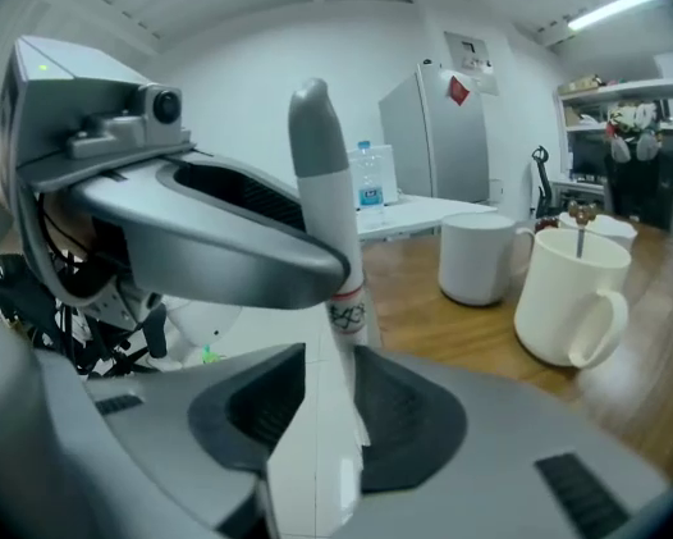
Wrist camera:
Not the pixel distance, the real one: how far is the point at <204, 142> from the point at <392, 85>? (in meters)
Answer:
1.68 meters.
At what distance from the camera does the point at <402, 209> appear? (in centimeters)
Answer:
68 centimeters.
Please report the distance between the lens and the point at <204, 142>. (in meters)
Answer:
1.25 meters.
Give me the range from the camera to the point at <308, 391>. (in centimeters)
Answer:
89 centimeters.
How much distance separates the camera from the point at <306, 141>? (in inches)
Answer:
3 inches.
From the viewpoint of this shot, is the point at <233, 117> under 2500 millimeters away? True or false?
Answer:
True.
